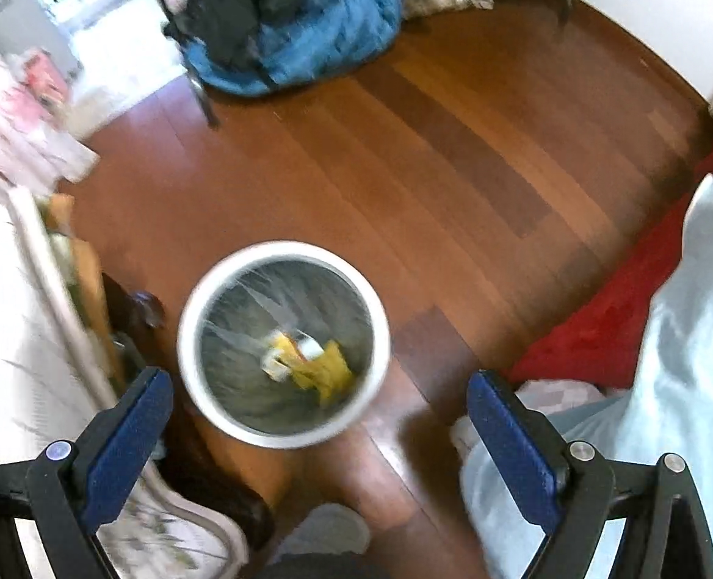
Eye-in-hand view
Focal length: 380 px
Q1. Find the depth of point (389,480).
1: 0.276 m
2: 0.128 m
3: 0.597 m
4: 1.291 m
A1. 3

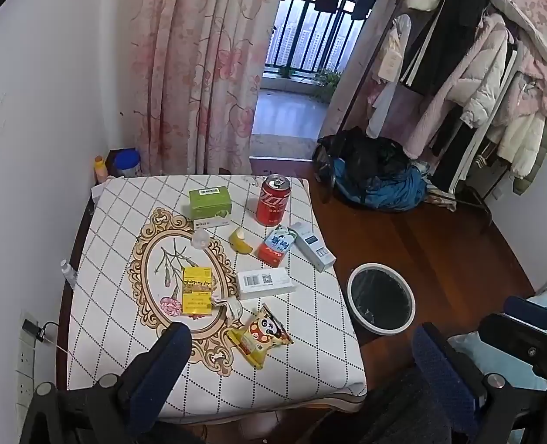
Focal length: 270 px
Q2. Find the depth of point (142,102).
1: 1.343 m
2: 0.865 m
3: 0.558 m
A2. 2

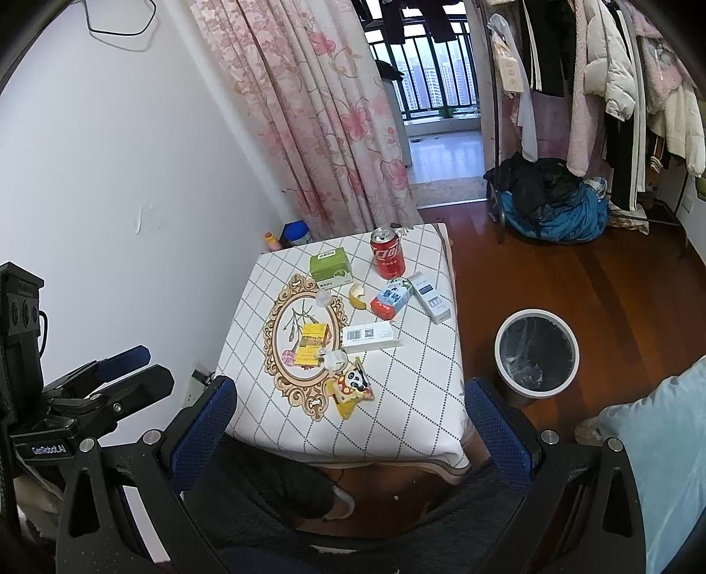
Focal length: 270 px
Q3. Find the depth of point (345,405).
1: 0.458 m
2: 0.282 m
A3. 1

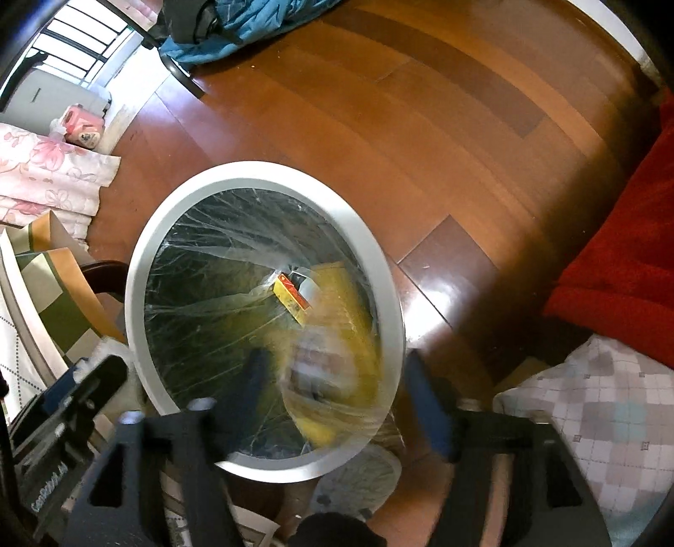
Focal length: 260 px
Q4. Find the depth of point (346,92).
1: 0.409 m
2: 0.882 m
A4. 1

